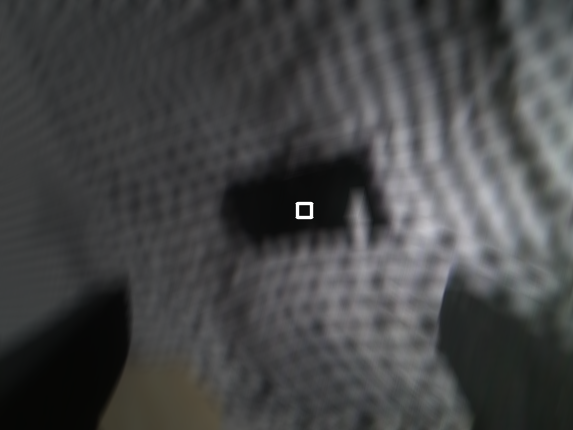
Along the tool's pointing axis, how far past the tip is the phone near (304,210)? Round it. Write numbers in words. twenty-seven centimetres
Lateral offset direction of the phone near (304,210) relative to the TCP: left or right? right
